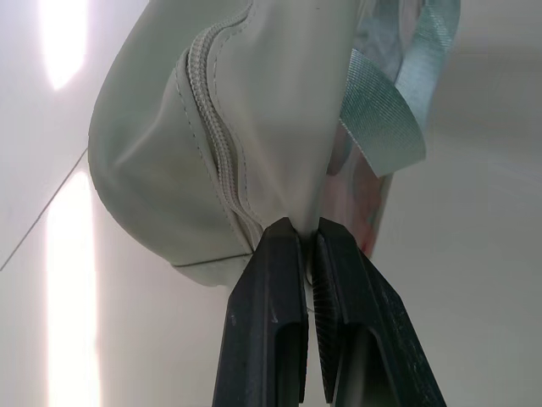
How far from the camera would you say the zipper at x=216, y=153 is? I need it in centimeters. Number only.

9.4

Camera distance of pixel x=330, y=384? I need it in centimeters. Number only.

6.9

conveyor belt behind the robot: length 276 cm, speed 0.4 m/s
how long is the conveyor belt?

The conveyor belt is 276 cm long.

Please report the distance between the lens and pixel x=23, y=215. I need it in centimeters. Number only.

29.7

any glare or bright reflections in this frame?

Yes, there are bright white reflections on the pale surface at the left.

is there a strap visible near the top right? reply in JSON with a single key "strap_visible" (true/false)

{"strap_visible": true}

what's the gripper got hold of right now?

It's pinching the edge of a pale grey-green pouch or bag.

